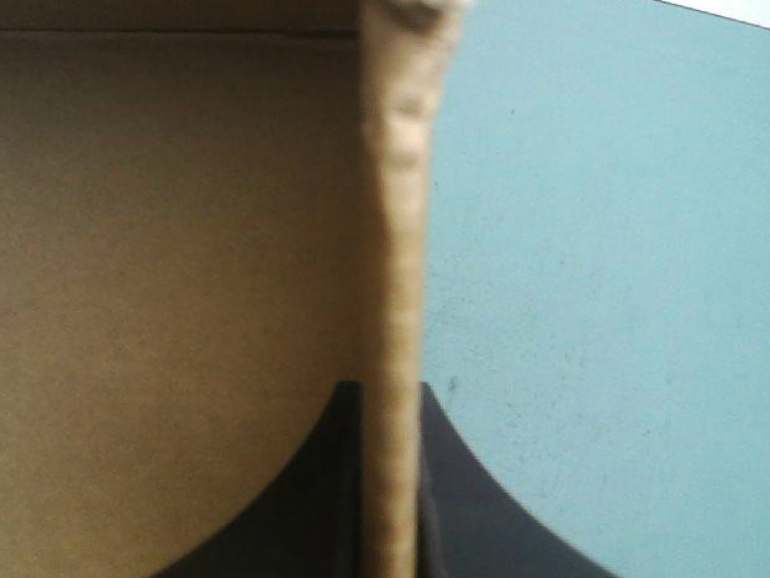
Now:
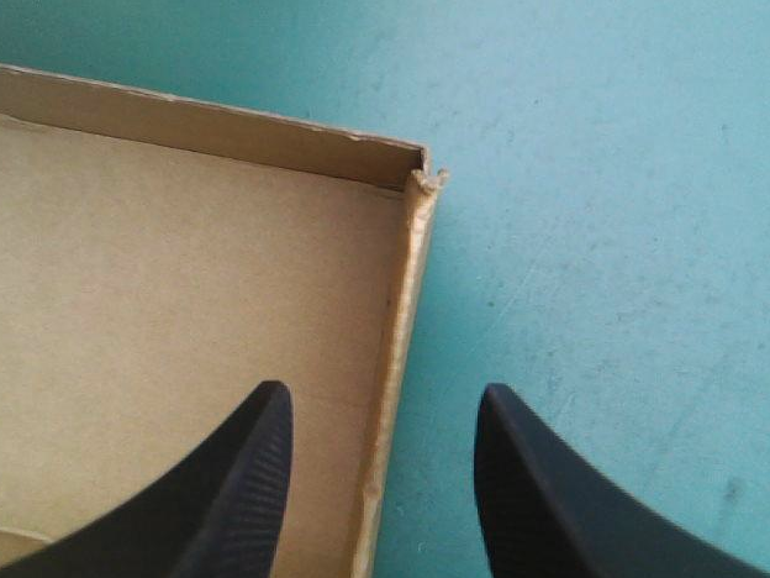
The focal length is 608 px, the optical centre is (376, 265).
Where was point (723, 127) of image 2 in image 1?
[438, 184]
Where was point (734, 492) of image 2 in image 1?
[457, 382]
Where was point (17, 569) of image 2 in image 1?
on the gripper
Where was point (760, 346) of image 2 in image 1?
[465, 298]
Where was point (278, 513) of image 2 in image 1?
on the gripper
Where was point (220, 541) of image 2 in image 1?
on the gripper
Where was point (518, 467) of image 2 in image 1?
on the gripper
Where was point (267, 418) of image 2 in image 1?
on the gripper
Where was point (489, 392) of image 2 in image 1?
on the gripper
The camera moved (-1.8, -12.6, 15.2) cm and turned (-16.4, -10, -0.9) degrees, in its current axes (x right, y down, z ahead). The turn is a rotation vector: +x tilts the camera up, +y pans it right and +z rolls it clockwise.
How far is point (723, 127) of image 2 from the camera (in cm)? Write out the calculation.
Same point in image 1: (438, 184)
Lens distortion: small
Without the rotation = (438, 184) rotated by (16.4, 10, 0.9) degrees = (562, -11)
Disparity in x = 562 - 723 = -161 px
Pixels from centre = 562 - 376 = 186 px
Depth = (focal length × move right - pixels from centre × move ahead) / disparity = (608 × (-1.8) - 186 × 15.2) / (-161) = (-1094.4 - 2827.2) / (-161) = -3921.6 / (-161) = 24.4 cm
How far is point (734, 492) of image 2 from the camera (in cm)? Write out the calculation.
Same point in image 1: (457, 382)
Lens distortion: small
Without the rotation = (457, 382) rotated by (16.4, 10, 0.9) degrees = (567, 209)
Disparity in y = 209 - 492 = -283 px
Pixels from centre = 209 - 265 = -56 px
Depth = (focal length × move down - pixels from centre × move ahead) / disparity = (608 × (-12.6) - (-56) × 15.2) / (-283) = (-7660.8 - (-851.2)) / (-283) = -6809.6 / (-283) = 24.1 cm
